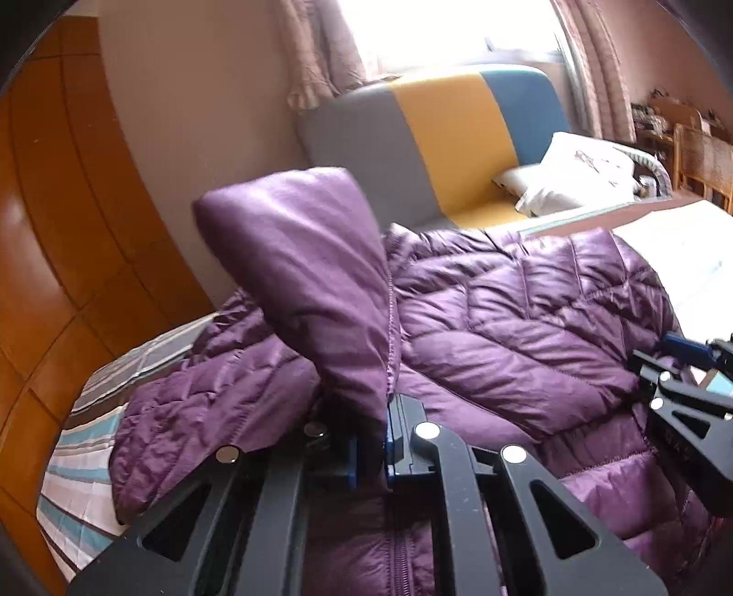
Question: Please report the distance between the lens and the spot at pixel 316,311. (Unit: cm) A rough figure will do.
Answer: 7cm

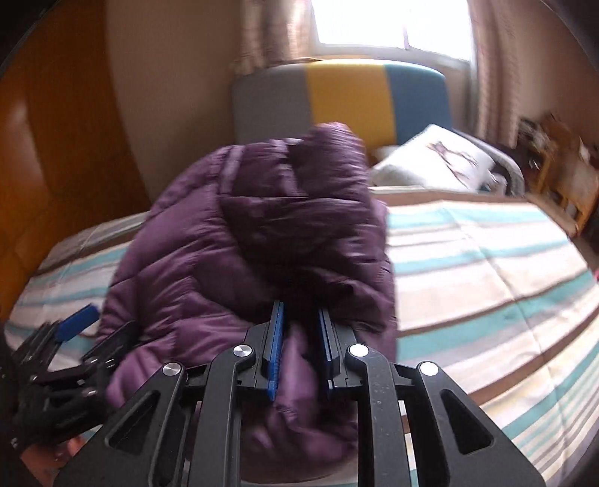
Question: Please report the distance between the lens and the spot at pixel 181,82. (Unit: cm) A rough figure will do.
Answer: 99cm

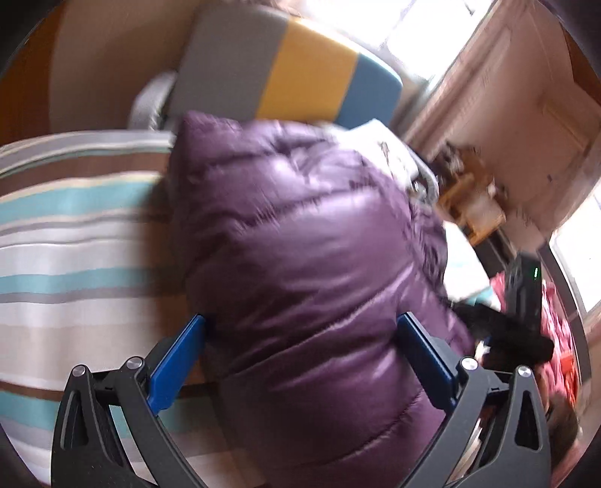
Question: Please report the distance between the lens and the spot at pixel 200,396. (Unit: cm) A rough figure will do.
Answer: 11cm

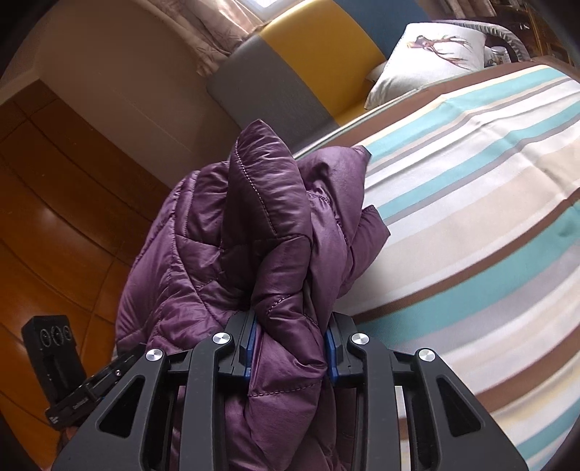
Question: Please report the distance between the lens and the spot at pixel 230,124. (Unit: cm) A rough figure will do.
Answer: 122cm

